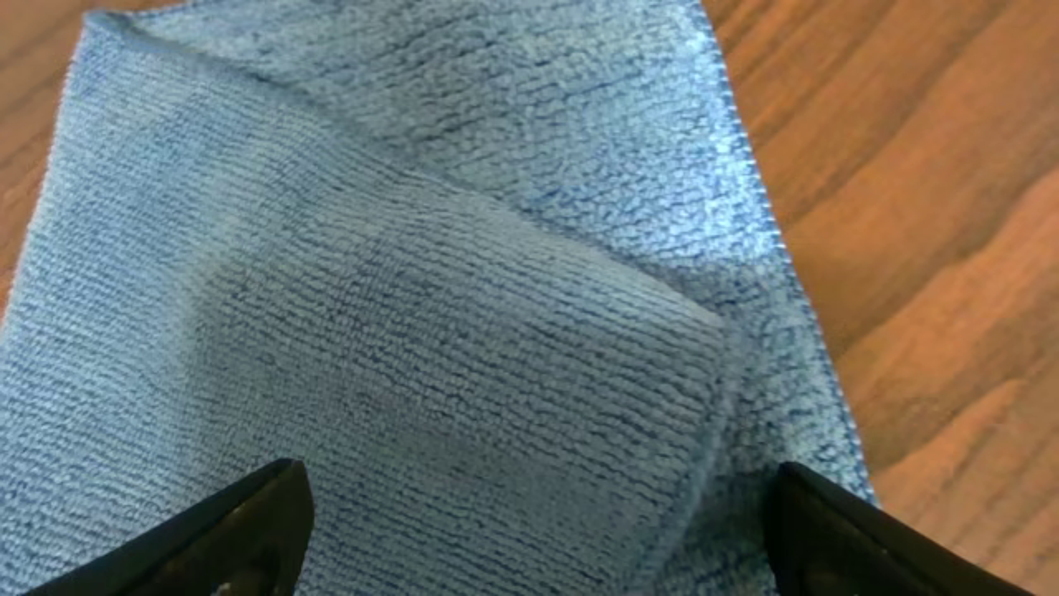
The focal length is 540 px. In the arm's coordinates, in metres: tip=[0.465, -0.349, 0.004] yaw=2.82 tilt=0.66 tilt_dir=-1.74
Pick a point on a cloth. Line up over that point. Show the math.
Cloth: at (406, 264)
Spot straight below the gripper: (529, 488)
Offset right in the picture ≈ -0.024 m
Offset up in the picture ≈ 0.041 m
Picture right, in the arm's axes = (cos(yaw), sin(yaw)) = (cos(2.82), sin(2.82)) = (-0.949, 0.316)
Picture up, in the arm's axes = (-sin(yaw), cos(yaw)) = (-0.316, -0.949)
Move = offset right × picture right + offset up × picture up = -0.024 × (-0.949, 0.316) + 0.041 × (-0.316, -0.949) = (0.010, -0.046) m
New position = tip + move = (0.465, -0.349) + (0.010, -0.046) = (0.475, -0.395) m
Length of the move = √(0.010² + (-0.046)²) = 0.047 m
Already lined up (within 0.02 m)? 0.047 ≥ 0.02, so no
